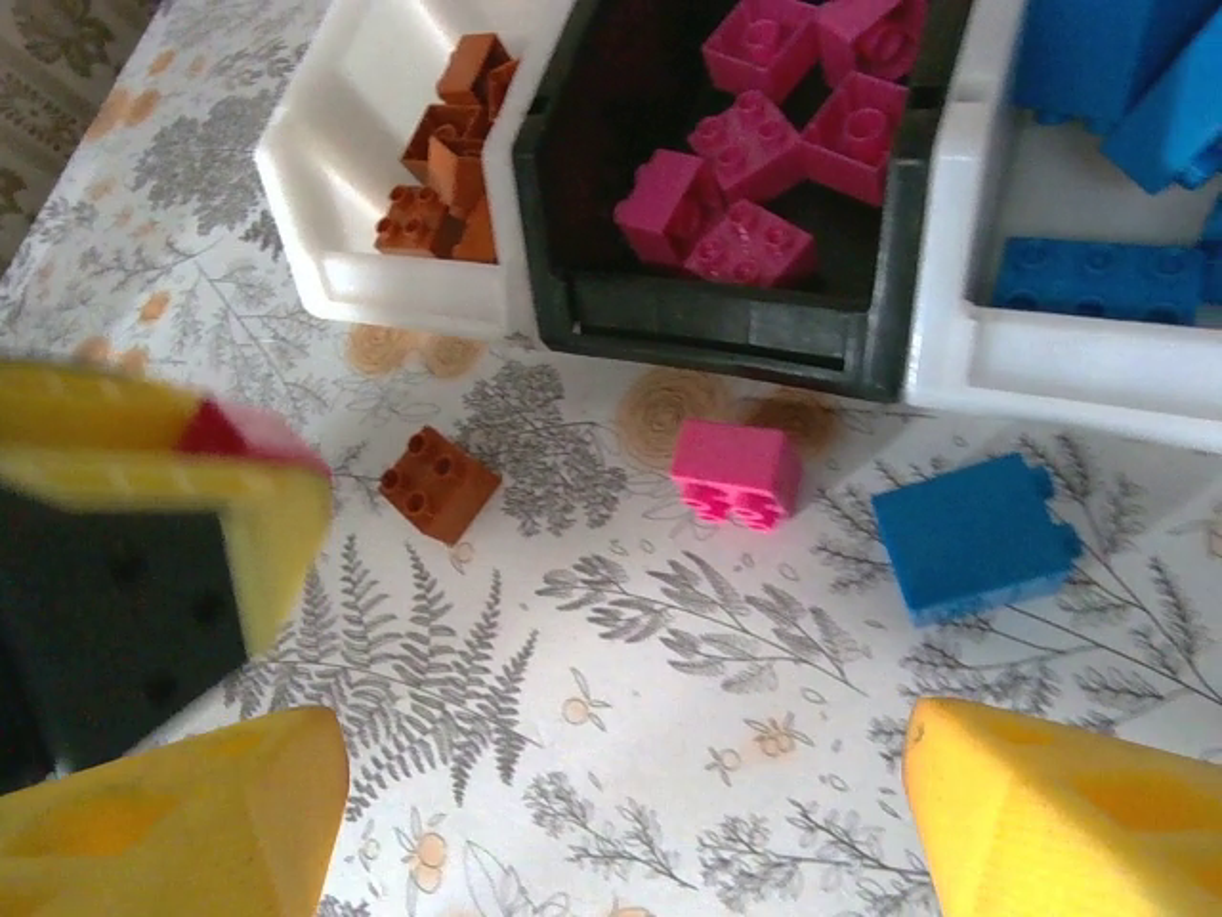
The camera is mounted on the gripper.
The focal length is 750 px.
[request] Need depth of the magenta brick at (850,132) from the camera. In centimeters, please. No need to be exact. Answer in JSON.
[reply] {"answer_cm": 24}
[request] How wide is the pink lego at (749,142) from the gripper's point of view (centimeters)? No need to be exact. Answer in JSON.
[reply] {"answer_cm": 3}
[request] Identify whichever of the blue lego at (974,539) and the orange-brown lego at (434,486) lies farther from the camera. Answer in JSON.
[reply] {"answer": "orange-brown lego"}
